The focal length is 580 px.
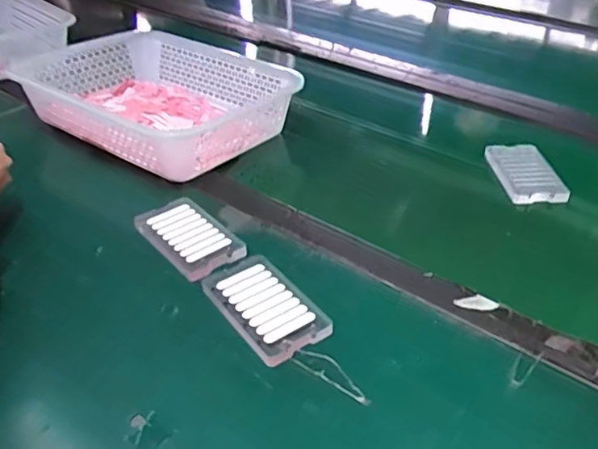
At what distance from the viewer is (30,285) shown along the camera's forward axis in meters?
0.616

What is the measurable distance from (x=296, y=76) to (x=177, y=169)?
0.217 metres

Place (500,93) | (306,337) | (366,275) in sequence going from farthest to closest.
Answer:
(500,93) > (366,275) > (306,337)

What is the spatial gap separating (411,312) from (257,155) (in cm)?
37.3

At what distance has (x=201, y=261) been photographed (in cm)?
58.9

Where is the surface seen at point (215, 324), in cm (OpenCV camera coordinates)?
(-7.5, 8.9, 52.5)

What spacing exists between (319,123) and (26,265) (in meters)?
0.448

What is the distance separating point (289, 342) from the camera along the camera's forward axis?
1.655 feet

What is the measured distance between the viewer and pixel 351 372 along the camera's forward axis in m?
0.489

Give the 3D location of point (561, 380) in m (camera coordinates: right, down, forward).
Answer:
(0.217, 0.129, 0.475)

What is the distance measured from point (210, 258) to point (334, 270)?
0.126 meters

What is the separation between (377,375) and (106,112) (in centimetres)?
49.7

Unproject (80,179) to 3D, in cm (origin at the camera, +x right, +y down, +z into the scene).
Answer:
(-27.6, -5.7, 75.1)

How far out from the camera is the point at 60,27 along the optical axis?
40.19 inches

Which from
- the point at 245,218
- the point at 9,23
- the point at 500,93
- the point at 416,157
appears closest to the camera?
the point at 245,218

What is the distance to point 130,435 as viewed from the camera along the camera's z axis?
443 millimetres

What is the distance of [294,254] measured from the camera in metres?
0.604

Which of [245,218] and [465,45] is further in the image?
[465,45]

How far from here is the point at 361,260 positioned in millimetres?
595

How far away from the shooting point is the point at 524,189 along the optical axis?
0.700 meters

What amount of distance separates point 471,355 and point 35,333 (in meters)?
0.404

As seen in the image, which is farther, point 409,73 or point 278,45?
point 278,45

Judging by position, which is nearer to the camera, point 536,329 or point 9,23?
point 536,329
